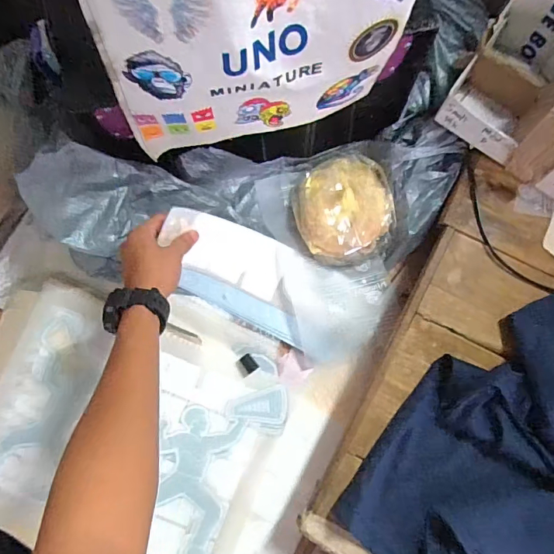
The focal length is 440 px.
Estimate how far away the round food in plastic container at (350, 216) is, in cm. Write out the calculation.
Edge pixels: (343, 155), (343, 265)
True span ~ 15.4 cm
Span in pixels = 265 - 155 = 110 px
Depth = focal length * true span / span in pixels = 440 * 15.4 / 110 = 61.6 cm
